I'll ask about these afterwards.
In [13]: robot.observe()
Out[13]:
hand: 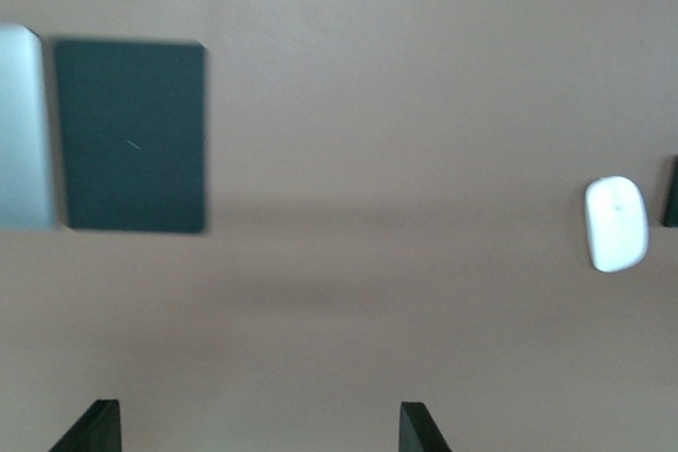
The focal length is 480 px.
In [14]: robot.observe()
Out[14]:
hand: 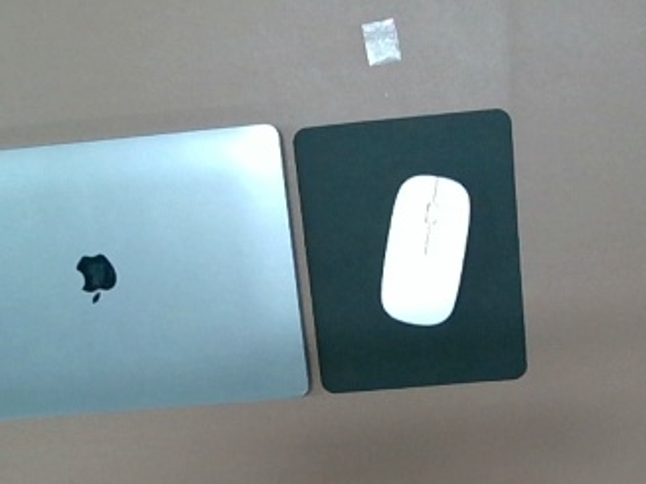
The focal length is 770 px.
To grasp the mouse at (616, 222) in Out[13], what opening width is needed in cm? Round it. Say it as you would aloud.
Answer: Seven centimetres.
